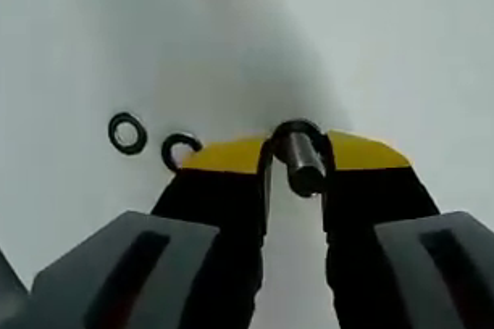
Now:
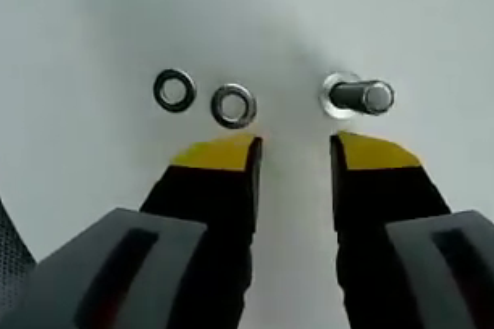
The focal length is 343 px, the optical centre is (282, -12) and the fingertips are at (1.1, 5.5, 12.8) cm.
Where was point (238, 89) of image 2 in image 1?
[187, 138]
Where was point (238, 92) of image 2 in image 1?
[186, 140]
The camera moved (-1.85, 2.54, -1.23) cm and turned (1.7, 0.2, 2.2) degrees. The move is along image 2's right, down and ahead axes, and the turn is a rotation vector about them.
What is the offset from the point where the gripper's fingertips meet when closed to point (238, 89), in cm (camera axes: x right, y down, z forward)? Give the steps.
Match in image 1: (187, 138)
Lens distortion: too large to triangulate
Depth by eye ≈ 14.0 cm
Right of the camera ≈ -1.9 cm
Down from the camera ≈ 4.3 cm
From the fingertips = (right, down, depth) - fingertips = (-1.9, 4.3, 14.0) - (1.1, 5.5, 12.8) = (-3.0, -1.2, 1.2) cm
Between the fingers? maybe
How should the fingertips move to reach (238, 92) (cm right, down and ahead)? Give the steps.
Match in image 1: (186, 140)
Lens distortion: too large to triangulate
Depth by eye ≈ 14.0 cm
Right of the camera ≈ -1.9 cm
Down from the camera ≈ 4.4 cm
From the fingertips = (right, down, depth) - fingertips = (-1.9, 4.4, 14.0) - (1.1, 5.5, 12.8) = (-3.0, -1.1, 1.2) cm
Between the fingers? maybe
